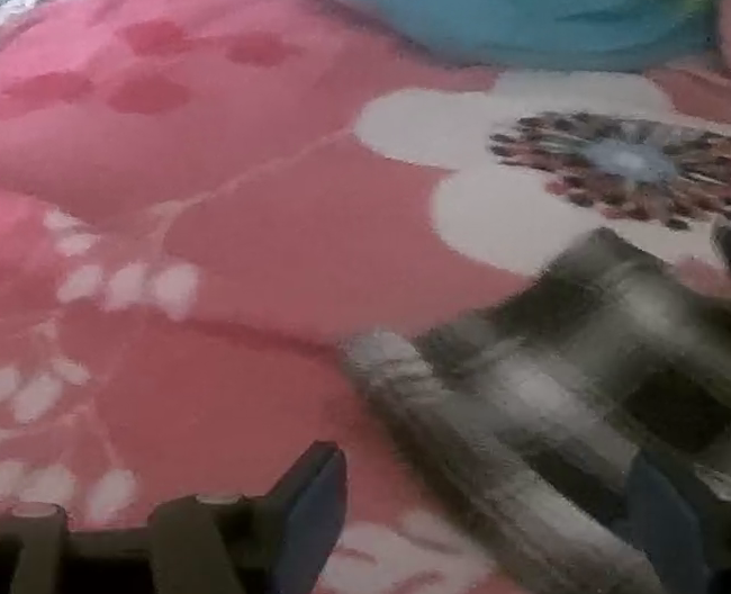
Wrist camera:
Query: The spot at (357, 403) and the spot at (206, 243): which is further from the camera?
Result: The spot at (206, 243).
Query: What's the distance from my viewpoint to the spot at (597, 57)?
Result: 44.8 cm.
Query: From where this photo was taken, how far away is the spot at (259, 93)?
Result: 41.6 cm.
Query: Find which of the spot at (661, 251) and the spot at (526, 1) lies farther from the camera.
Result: The spot at (526, 1).
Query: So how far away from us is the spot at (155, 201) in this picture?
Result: 31.4 cm.
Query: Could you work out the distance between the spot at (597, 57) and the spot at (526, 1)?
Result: 5.5 cm.
